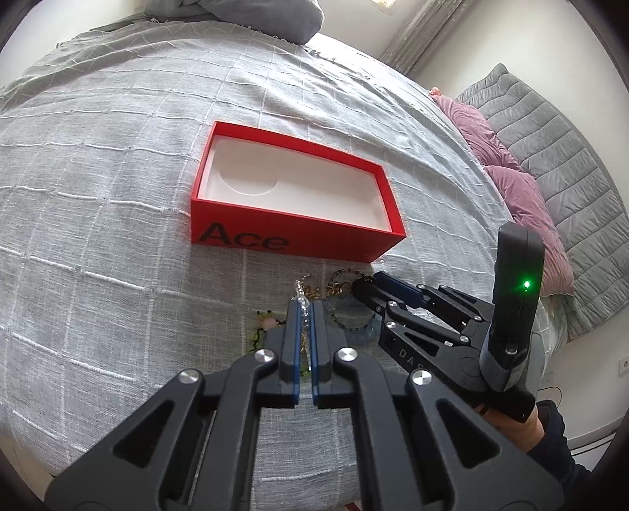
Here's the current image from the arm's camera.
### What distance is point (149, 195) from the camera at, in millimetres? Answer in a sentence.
Point (149, 195) is at a depth of 182 mm.

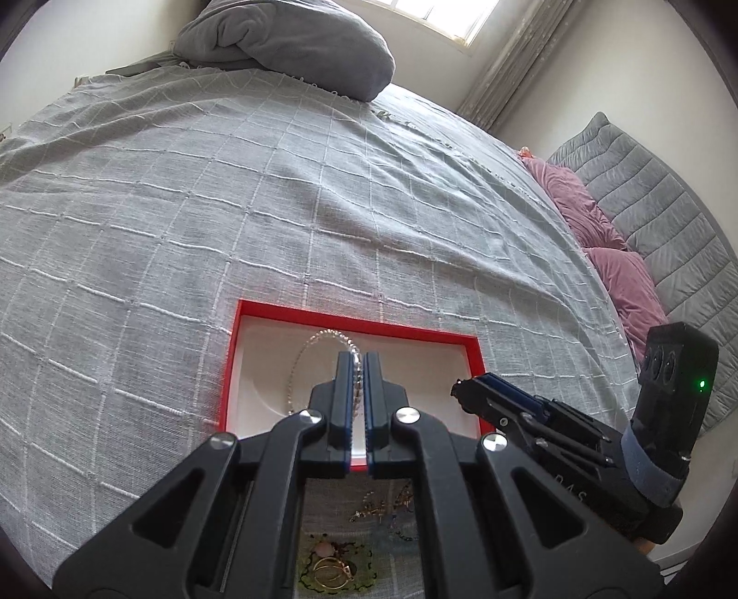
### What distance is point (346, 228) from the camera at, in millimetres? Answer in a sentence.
Point (346, 228) is at a depth of 308 mm.

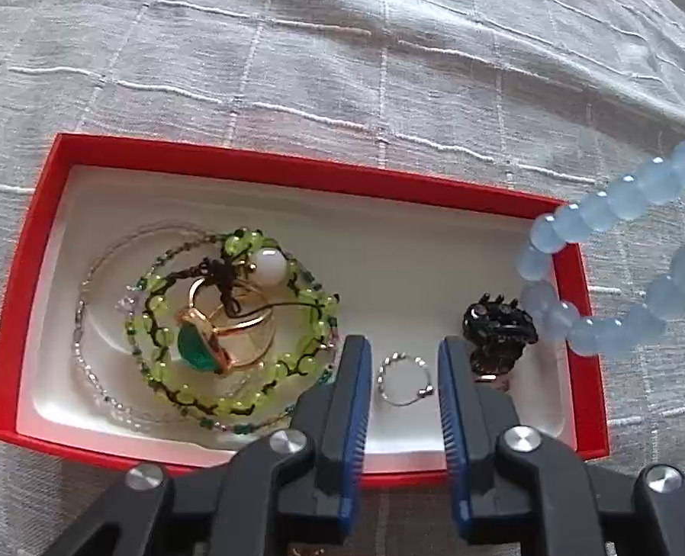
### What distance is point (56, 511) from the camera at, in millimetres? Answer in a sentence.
Point (56, 511) is at a depth of 131 mm.

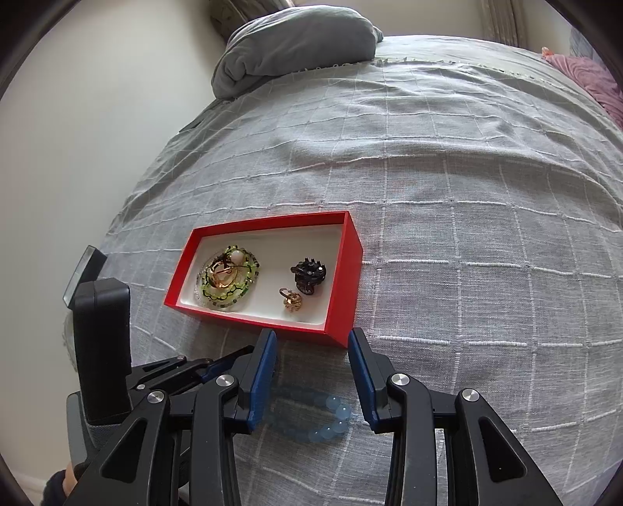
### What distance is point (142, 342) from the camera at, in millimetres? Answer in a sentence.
Point (142, 342) is at a depth of 281 mm.

